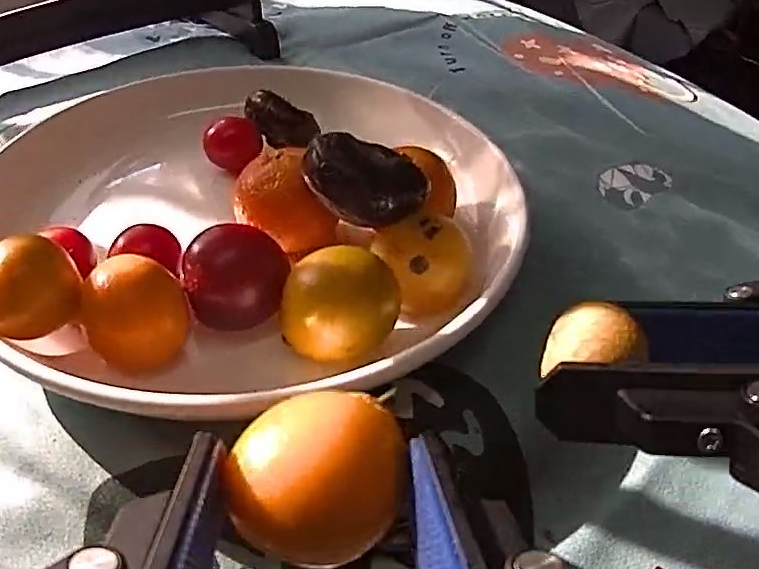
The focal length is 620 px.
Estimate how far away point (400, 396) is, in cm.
21.3
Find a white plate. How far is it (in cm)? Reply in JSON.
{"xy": [115, 161], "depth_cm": 31.9}
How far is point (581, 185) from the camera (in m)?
0.311
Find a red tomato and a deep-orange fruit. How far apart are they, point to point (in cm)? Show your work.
Red tomato: pixel (232, 269), depth ≈ 20.8 cm
Deep-orange fruit: pixel (132, 314), depth ≈ 19.5 cm
Gap in the image plane ≈ 3.5 cm
Depth gap = 20.8 - 19.5 = 1.3 cm
Straight-line distance = √(gap in the image plane² + depth gap²) = √(3.5² + 1.3²) = 3.7 cm
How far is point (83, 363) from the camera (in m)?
0.209
